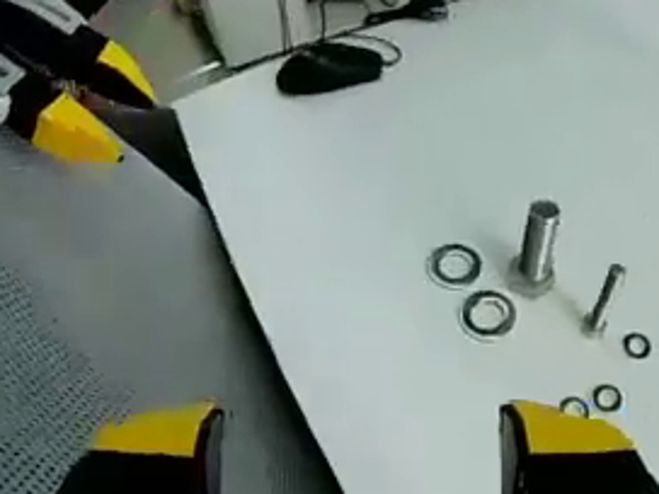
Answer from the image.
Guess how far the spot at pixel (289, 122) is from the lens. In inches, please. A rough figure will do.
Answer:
Depth: 19 in.
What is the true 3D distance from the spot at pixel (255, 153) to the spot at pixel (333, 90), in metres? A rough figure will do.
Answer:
It's about 0.12 m.
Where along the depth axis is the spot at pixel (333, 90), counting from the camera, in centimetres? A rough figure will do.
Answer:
Looks like 51 cm.
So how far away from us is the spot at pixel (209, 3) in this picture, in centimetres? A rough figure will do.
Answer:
About 198 cm from the camera.
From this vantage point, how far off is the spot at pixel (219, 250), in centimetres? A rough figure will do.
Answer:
The spot at pixel (219, 250) sits about 41 cm away.
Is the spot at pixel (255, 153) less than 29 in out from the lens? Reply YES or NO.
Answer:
YES
